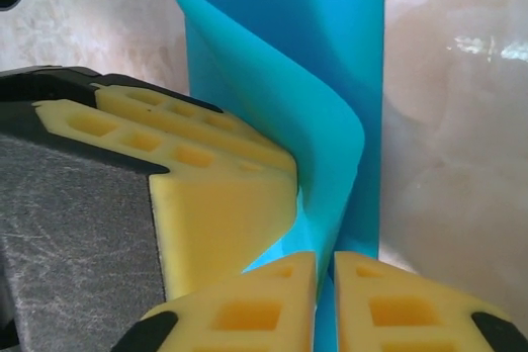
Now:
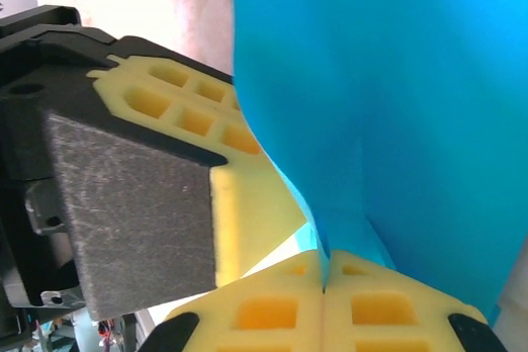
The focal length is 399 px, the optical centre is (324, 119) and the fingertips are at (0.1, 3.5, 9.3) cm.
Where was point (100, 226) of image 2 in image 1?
[35, 256]
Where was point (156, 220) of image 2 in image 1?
[95, 243]
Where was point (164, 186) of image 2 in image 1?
[101, 202]
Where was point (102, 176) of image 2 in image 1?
[35, 196]
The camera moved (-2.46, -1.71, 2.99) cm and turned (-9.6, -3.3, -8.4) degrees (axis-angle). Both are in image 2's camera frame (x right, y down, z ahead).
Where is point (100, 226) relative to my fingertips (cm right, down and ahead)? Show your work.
Match in image 1: (35, 256)
Lens distortion: small
Without the rotation = (35, 256) rotated by (9.6, 3.3, 8.4) degrees = (66, 143)
Disparity in y = 143 - 226 = -83 px
Pixels from centre = 143 - 119 = 24 px
Depth = (focal length * move down - pixels from centre * move ahead) / disparity = (399 * (-1.71) - 24 * 2.99) / (-83) = (-682.29 - 71.76) / (-83) = -754.05 / (-83) = 9.1 cm
Right of the camera = (x - centre x) * depth / focal length = (100 - 324) * 9.1 / 399 = -5.1 cm
Down from the camera = (y - centre y) * depth / focal length = (226 - 119) * 9.1 / 399 = 2.4 cm
From the fingertips = (right, down, depth) - fingertips = (-5.1, 2.4, 9.1) - (0.1, 3.5, 9.3) = (-5.2, -1.1, -0.2) cm
Would the fingertips close on that exact spot? no
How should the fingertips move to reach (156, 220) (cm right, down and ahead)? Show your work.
Match in image 1: (95, 243)
Lens distortion: small
Without the rotation = (95, 243) rotated by (9.6, 3.3, 8.4) degrees = (121, 140)
Disparity in y = 140 - 220 = -80 px
Pixels from centre = 140 - 119 = 21 px
Depth = (focal length * move down - pixels from centre * move ahead) / disparity = (399 * (-1.71) - 21 * 2.99) / (-80) = (-682.29 - 62.79) / (-80) = -745.08 / (-80) = 9.3 cm
Right of the camera = (x - centre x) * depth / focal length = (156 - 324) * 9.3 / 399 = -3.9 cm
Down from the camera = (y - centre y) * depth / focal length = (220 - 119) * 9.3 / 399 = 2.4 cm
From the fingertips = (right, down, depth) - fingertips = (-3.9, 2.4, 9.3) - (0.1, 3.5, 9.3) = (-4.0, -1.1, 0.0) cm
Would the fingertips close on that exact spot? maybe
